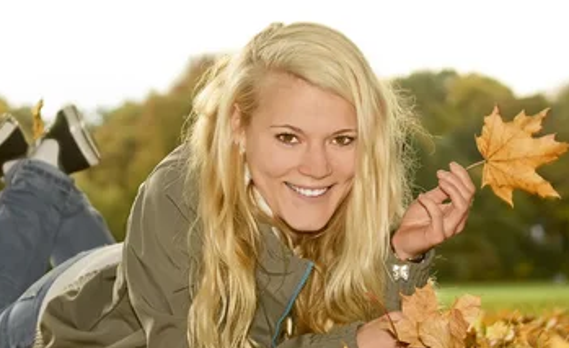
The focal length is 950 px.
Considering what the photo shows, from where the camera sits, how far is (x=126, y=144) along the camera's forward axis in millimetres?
41951

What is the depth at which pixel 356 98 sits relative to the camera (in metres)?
2.92

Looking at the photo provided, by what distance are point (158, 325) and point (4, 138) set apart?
83.5 inches

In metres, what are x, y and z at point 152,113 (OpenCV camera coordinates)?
(-5.71, -2.61, 40.93)

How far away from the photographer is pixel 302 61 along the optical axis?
2.92 metres

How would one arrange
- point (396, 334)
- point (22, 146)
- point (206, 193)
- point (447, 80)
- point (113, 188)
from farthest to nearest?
point (447, 80), point (113, 188), point (22, 146), point (206, 193), point (396, 334)

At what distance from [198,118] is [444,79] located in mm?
44680

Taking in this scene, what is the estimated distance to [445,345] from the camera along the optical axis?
2.55m

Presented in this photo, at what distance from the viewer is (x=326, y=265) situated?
10.6 feet

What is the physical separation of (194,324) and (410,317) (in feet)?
2.23

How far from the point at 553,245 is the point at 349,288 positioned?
42.1m

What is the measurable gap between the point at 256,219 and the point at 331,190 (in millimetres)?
260

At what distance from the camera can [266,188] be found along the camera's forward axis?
2999 mm

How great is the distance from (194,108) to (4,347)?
1302 mm

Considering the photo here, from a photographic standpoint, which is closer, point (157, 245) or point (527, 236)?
point (157, 245)

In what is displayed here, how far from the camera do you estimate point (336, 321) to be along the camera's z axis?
320 cm

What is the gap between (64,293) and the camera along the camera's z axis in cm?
339

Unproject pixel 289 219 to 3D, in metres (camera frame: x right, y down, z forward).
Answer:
(0.02, 0.14, 2.96)

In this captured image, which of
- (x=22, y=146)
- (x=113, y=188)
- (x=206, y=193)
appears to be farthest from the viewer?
(x=113, y=188)

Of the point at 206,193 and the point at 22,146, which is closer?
the point at 206,193

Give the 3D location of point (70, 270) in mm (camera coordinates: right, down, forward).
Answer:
(-839, 378, 3728)

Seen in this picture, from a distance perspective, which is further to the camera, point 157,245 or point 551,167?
point 551,167

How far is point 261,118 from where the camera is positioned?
9.73ft
